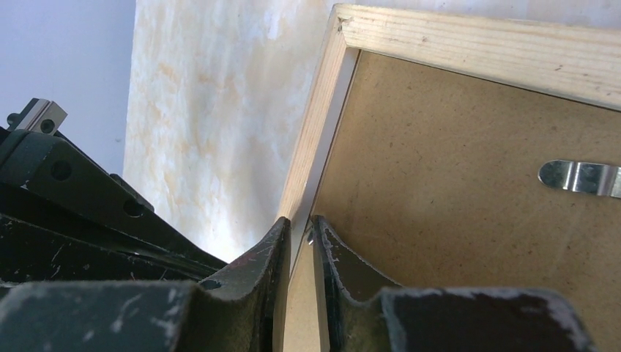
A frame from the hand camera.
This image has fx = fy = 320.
Work out how far left or right the small metal clip at (576, 176) is from the claw. Use centimeters.
Answer:
right: 7.3 centimeters
Left or right of the claw is the brown backing board at (434, 201)?
Answer:
right
